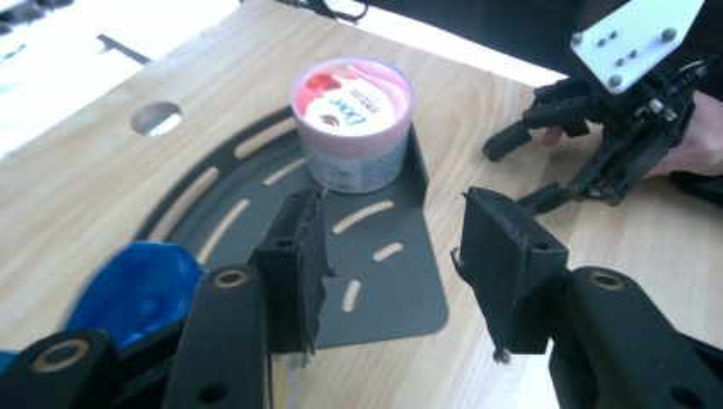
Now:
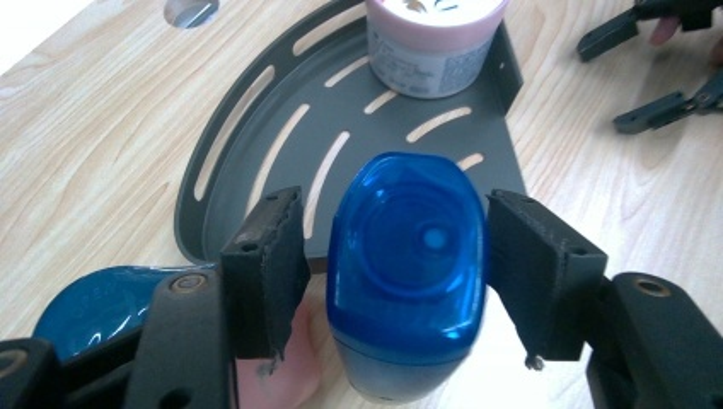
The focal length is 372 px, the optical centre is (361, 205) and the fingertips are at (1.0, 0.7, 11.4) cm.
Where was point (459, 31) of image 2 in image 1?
[368, 139]
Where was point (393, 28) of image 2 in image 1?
[313, 137]
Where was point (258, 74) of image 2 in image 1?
[200, 173]
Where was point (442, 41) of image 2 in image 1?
[355, 147]
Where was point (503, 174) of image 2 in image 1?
[420, 261]
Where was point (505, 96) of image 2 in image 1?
[421, 191]
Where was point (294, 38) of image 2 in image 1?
[235, 144]
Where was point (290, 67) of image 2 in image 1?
[233, 168]
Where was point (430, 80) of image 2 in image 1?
[352, 179]
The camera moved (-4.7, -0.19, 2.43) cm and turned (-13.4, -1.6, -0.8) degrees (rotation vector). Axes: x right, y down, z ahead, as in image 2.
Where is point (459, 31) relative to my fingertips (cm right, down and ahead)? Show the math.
Match in image 1: (368, 139)
Lens distortion: small
Corrected for the turn = (368, 139) rotated by (13.4, 1.6, 0.8) degrees = (381, 44)
Shift in x = 381 - 459 = -78 px
Pixels from centre = 381 - 361 = 20 px
Depth = (focal length · move right - pixels from centre · move ahead) / shift = (372 · (-4.7) - 20 · 2.43) / (-78) = (-1748.4 - 48.6) / (-78) = -1797 / (-78) = 23.0 cm
Right of the camera = (x - centre x) · depth / focal length = (459 - 361) · 23.0 / 372 = 6.1 cm
Down from the camera = (y - centre y) · depth / focal length = (31 - 205) · 23.0 / 372 = -10.8 cm
Offset = (right, down, depth) - fingertips = (6.1, -10.8, 23.0) - (1.0, 0.7, 11.4) = (5.1, -11.5, 11.6) cm
Between the fingers? no
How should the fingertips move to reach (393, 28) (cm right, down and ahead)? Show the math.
Match in image 1: (313, 137)
Lens distortion: small
Corrected for the turn = (313, 137) rotated by (13.4, 1.6, 0.8) degrees = (322, 41)
Shift in x = 322 - 393 = -71 px
Pixels from centre = 322 - 361 = -39 px
Depth = (focal length · move right - pixels from centre · move ahead) / shift = (372 · (-4.7) - (-39) · 2.43) / (-71) = (-1748.4 - (-94.77)) / (-71) = -1653.63 / (-71) = 23.3 cm
Right of the camera = (x - centre x) · depth / focal length = (393 - 361) · 23.3 / 372 = 2.0 cm
Down from the camera = (y - centre y) · depth / focal length = (28 - 205) · 23.3 / 372 = -11.1 cm
Offset = (right, down, depth) - fingertips = (2.0, -11.1, 23.3) - (1.0, 0.7, 11.4) = (1.0, -11.8, 11.9) cm
Between the fingers? no
